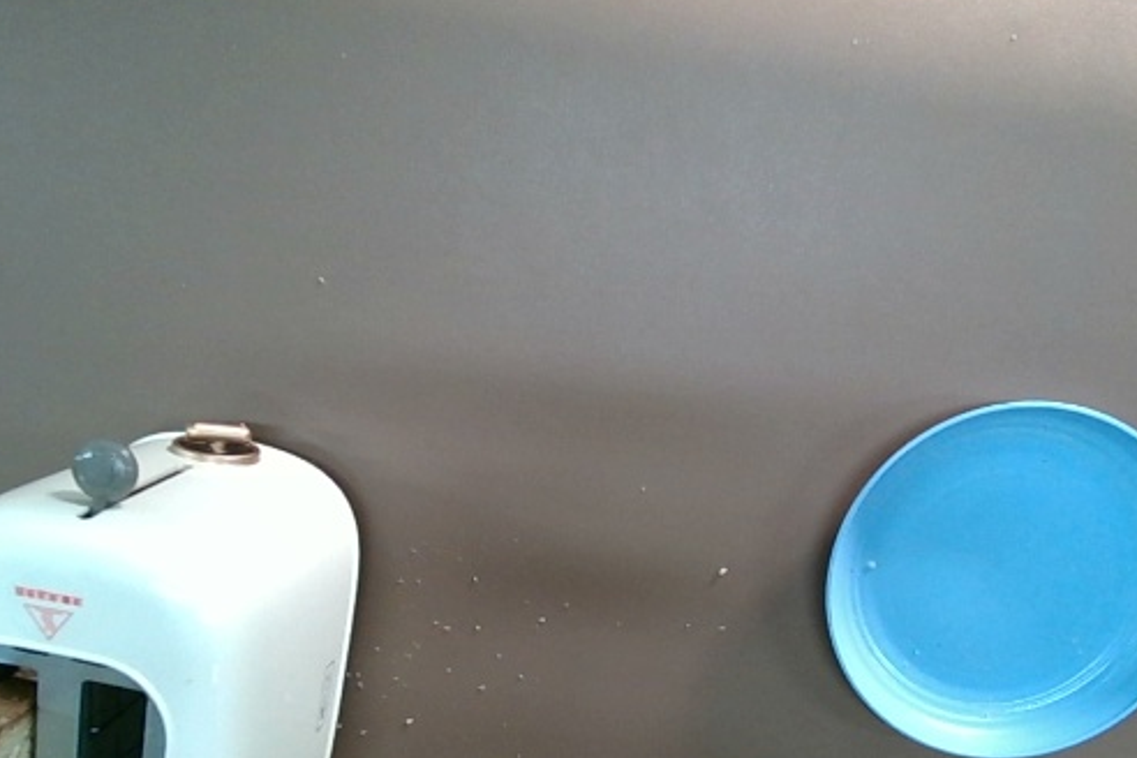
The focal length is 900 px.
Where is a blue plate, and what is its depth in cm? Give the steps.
Position in the image: (1022, 558)
Endpoints: (1016, 403), (1016, 756)
Apparent size = 756 - 403 = 353 px
Physical size ≈ 19.6 cm
Distance from the camera = focal length × physical size / apparent size = 900 × 19.6 / 353 = 50.0 cm
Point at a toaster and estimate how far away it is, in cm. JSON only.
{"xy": [174, 604], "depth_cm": 32.4}
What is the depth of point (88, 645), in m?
0.33
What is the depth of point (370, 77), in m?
0.43
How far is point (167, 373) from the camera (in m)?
0.47
